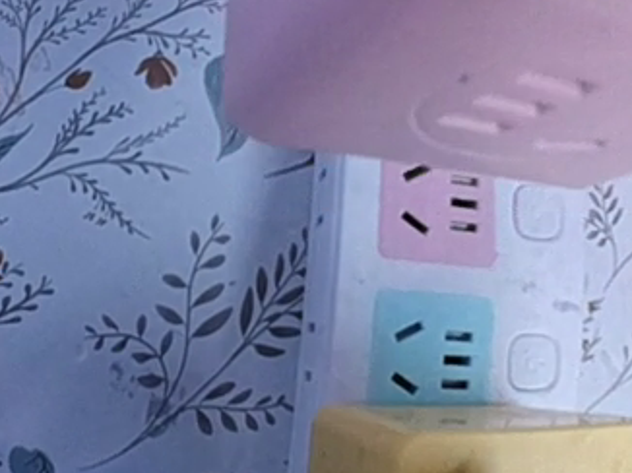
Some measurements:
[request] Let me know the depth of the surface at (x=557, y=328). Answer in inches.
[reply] 7.0 in
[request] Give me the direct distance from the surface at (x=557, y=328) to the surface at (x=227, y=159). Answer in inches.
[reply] 4.2 in
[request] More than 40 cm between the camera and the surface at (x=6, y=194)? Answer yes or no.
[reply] no
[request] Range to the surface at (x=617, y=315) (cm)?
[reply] 21.8 cm
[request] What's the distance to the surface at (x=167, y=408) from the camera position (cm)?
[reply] 17.9 cm
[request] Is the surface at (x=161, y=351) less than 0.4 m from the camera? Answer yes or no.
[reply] yes
